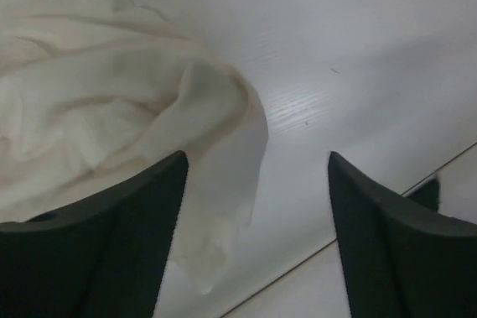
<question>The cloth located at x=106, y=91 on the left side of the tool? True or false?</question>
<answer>true</answer>
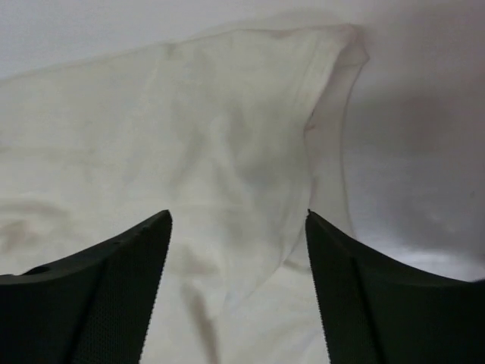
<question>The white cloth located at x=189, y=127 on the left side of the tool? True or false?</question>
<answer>true</answer>
